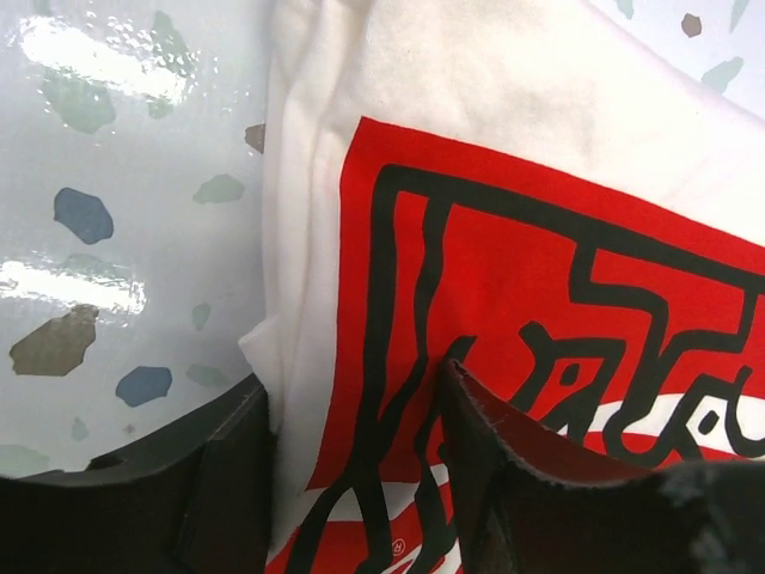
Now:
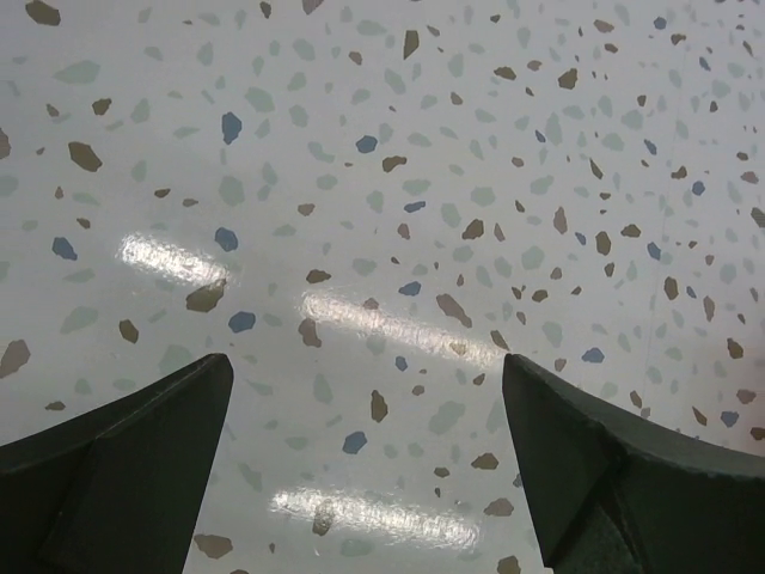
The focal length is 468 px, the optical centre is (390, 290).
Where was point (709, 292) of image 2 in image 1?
out of view
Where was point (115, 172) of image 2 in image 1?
out of view
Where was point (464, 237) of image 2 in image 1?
hidden
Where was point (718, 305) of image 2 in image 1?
out of view
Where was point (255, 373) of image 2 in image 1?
hidden
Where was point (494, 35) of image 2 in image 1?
out of view
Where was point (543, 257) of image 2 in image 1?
hidden
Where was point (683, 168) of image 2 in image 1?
out of view
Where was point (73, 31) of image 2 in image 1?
out of view
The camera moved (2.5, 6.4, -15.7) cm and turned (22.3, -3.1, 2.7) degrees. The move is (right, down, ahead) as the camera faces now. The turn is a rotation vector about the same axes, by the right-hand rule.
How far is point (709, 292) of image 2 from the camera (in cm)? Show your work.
Match in image 1: out of view, so can't triangulate
Estimated depth ≈ 38.4 cm
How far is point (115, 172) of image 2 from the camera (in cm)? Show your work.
Match in image 1: out of view, so can't triangulate
Estimated depth ≈ 27.1 cm
